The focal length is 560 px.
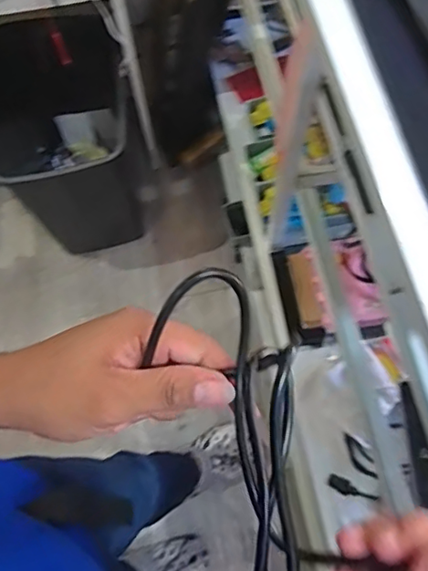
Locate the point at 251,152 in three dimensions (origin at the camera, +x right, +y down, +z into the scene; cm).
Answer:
(8.2, -29.3, 119.1)

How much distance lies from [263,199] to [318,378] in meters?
0.377

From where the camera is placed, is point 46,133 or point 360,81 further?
point 46,133

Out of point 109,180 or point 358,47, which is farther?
point 109,180

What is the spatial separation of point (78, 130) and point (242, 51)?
0.517 m

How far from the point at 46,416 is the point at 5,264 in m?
1.305

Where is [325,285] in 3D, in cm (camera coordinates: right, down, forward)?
(22.0, -0.4, 110.0)

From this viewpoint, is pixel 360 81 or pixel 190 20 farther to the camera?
pixel 190 20

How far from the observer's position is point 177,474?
1242 millimetres

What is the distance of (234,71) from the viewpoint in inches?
52.23

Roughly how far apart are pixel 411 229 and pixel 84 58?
3.752ft

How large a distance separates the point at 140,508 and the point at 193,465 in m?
0.437

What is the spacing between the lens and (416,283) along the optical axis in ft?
1.272

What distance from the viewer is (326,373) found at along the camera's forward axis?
3.605 ft

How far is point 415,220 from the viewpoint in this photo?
1.319 ft

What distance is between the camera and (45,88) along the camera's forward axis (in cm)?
137.3

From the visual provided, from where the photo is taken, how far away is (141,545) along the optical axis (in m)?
1.285

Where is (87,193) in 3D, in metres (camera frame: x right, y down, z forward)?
(-0.367, -0.270, 1.602)

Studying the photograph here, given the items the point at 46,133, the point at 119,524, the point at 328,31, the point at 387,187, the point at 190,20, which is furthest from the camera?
the point at 46,133

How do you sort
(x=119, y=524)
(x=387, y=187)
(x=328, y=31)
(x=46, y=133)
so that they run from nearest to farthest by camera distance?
1. (x=387, y=187)
2. (x=328, y=31)
3. (x=119, y=524)
4. (x=46, y=133)

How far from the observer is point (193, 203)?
159.4 cm

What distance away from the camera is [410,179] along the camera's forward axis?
1.353 ft

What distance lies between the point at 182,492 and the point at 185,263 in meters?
0.546
